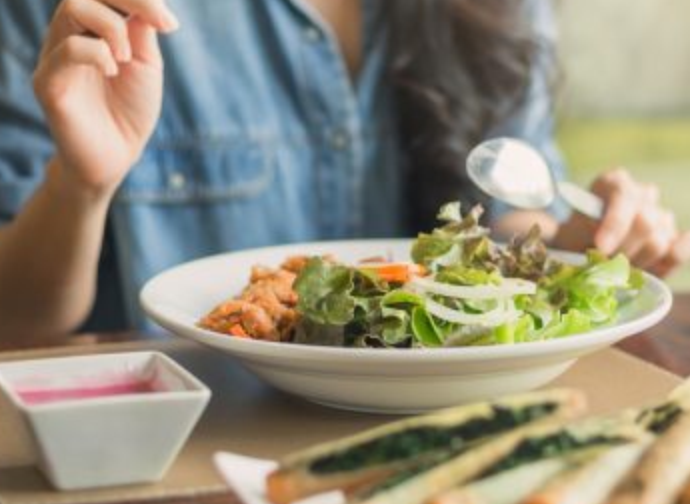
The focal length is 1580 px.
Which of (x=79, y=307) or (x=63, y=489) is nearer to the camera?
(x=63, y=489)

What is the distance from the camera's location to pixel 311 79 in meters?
1.99

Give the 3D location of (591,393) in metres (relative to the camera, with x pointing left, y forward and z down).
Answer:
(-0.19, 1.23, 0.11)

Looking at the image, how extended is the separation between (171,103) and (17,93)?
0.19 m

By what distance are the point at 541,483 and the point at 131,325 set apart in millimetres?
1160

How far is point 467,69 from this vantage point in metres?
2.06

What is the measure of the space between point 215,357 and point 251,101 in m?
0.68

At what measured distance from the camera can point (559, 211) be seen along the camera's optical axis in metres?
1.95

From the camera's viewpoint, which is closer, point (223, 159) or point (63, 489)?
point (63, 489)

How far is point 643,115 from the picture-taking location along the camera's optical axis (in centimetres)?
332

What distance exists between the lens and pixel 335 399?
3.77 feet

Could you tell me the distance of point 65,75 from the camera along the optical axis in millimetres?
1436

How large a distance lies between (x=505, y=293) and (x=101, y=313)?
3.25 feet

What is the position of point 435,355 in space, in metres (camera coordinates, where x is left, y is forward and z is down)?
(-0.06, 1.05, 0.07)

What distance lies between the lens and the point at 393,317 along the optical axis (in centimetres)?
114

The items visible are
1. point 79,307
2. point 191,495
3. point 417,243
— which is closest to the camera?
point 191,495

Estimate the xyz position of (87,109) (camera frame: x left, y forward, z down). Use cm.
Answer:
(24, 149, -13)

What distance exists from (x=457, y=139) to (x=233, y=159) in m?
0.28

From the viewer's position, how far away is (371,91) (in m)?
2.02

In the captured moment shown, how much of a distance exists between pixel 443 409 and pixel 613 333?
0.44 ft

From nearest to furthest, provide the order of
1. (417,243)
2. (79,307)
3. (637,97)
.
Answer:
(417,243) → (79,307) → (637,97)

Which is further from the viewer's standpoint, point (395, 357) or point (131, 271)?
point (131, 271)

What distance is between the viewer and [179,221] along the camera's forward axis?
1954mm
